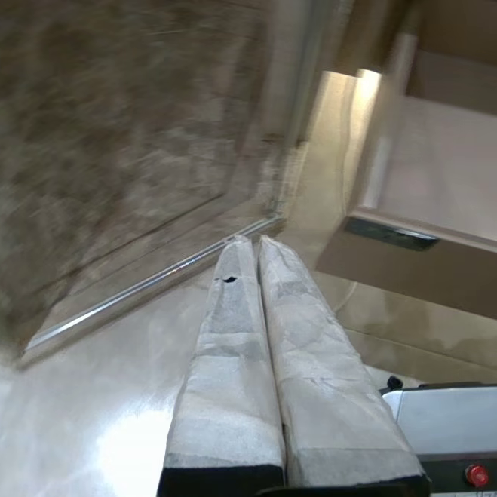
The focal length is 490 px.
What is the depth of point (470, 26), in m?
0.72
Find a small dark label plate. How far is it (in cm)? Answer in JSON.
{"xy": [391, 233], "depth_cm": 54.1}
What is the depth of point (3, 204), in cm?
101.2
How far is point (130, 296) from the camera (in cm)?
93.2
